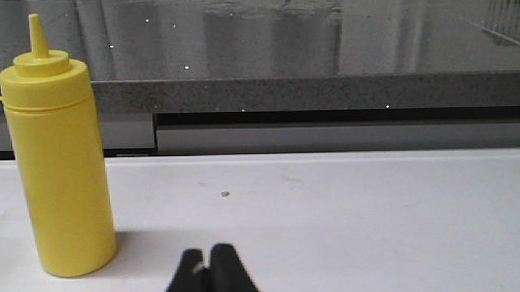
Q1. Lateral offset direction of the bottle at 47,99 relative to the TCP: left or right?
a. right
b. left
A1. b

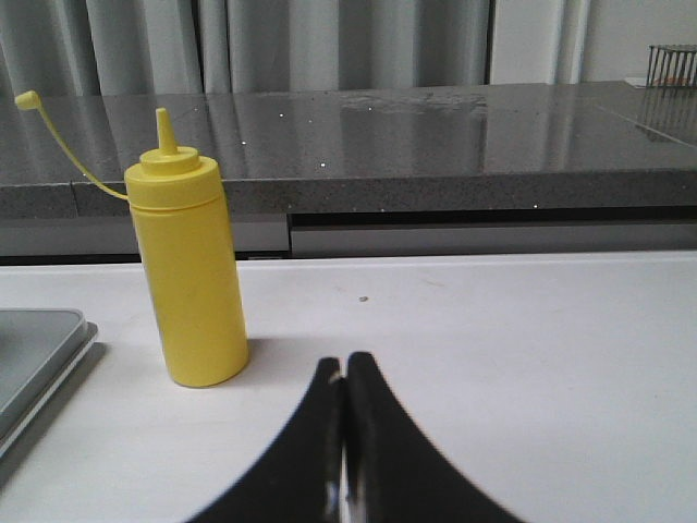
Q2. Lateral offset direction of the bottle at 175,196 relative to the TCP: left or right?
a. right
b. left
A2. b

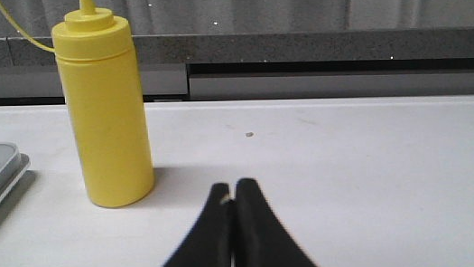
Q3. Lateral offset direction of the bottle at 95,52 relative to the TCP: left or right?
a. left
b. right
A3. a

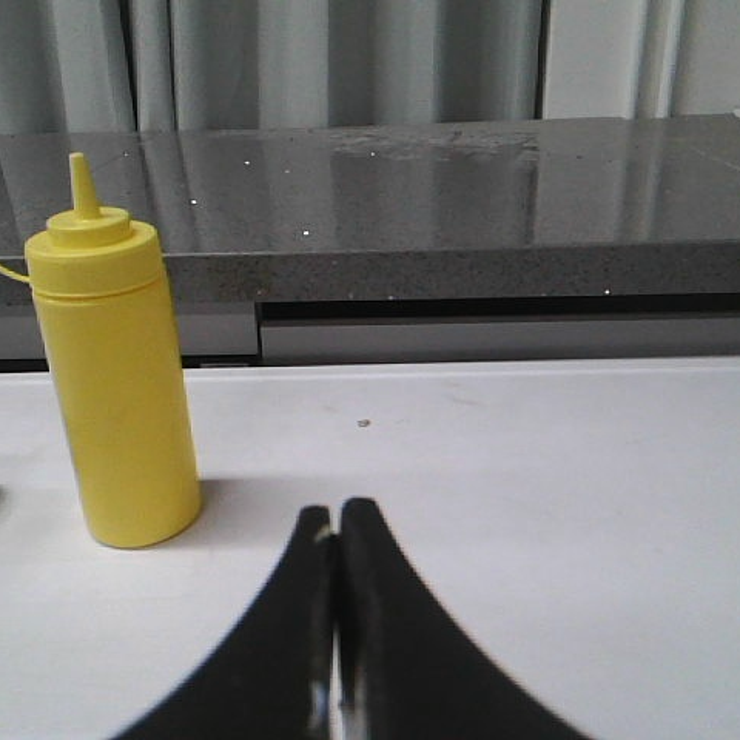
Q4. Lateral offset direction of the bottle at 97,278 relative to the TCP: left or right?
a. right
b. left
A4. b

